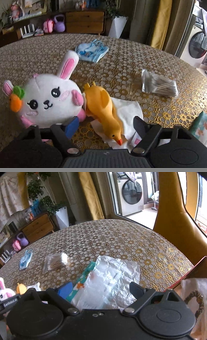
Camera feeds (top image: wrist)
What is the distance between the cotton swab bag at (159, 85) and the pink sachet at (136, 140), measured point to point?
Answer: about 5.7 inches
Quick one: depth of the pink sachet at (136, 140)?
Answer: about 6.3 inches
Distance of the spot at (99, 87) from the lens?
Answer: about 7.6 inches
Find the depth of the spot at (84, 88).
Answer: about 8.4 inches
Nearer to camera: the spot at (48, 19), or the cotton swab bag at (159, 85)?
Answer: the cotton swab bag at (159, 85)
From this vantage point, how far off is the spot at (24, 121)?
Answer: about 4.3 inches
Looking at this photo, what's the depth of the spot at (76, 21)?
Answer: about 51.0 inches
